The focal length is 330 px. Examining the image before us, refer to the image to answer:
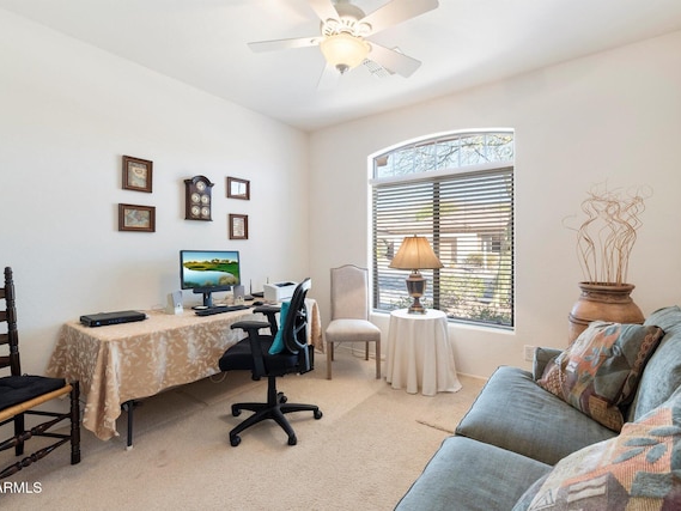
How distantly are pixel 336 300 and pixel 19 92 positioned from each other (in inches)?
116

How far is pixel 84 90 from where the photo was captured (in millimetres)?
2394

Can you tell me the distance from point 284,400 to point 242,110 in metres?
2.87

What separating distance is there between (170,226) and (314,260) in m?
1.80

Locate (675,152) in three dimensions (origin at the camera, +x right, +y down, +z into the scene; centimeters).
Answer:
(234, -72, 232)

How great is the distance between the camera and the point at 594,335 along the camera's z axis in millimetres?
1597

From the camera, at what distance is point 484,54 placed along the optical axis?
8.38ft

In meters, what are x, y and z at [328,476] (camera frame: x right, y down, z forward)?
(-0.07, 1.19, 1.78)

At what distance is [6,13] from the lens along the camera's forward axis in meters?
2.07

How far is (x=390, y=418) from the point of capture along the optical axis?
2378 mm

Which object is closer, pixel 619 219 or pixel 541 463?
pixel 541 463

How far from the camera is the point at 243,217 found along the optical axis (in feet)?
11.5

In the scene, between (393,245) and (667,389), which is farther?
(393,245)

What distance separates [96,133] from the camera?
8.04 feet

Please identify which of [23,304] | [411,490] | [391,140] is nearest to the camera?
[411,490]

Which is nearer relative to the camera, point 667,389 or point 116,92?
point 667,389

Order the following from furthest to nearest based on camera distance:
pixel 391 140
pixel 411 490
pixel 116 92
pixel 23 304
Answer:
pixel 391 140 → pixel 116 92 → pixel 23 304 → pixel 411 490

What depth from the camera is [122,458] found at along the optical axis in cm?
194

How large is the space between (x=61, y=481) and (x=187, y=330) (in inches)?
37.8

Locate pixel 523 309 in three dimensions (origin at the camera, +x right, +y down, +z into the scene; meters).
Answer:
(1.60, 0.47, 2.90)

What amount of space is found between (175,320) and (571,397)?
243 centimetres

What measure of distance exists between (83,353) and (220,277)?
1108mm

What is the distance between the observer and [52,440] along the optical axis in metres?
2.12
